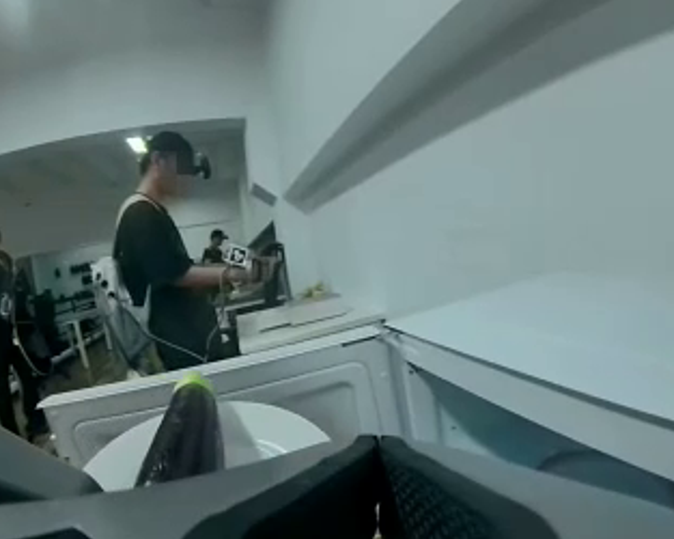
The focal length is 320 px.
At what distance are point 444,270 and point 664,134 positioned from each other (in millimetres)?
699

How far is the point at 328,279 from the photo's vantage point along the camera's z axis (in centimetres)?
217.3

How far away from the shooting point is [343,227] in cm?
176.4

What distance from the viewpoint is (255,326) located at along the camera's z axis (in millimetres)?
1496

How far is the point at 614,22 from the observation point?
1.188ft

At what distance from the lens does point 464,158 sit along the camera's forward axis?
806 mm

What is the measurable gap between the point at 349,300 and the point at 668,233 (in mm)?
1536

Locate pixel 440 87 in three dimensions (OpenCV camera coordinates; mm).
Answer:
(283, -522, 829)

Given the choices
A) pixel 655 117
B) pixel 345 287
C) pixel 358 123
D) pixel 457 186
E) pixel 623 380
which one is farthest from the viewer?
pixel 345 287

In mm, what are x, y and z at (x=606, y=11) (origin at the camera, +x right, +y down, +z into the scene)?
(456, -464, 370)

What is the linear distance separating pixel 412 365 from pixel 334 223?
5.322 feet

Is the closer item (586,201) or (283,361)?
(283,361)

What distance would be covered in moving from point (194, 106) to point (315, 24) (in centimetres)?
140.4

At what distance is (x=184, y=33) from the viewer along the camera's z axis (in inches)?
86.49

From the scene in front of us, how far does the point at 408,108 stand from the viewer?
99.3 cm

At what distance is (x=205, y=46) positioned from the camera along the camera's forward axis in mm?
2253

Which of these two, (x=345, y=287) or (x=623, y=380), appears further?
(x=345, y=287)

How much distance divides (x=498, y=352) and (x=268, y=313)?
1563mm

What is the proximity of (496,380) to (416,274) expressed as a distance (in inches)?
38.06

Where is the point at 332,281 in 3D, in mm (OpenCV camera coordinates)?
(-29, 76, 2091)

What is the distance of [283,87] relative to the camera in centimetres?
193.9

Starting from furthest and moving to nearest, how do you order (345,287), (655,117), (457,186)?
(345,287) → (457,186) → (655,117)

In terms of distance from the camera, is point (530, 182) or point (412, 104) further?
point (412, 104)
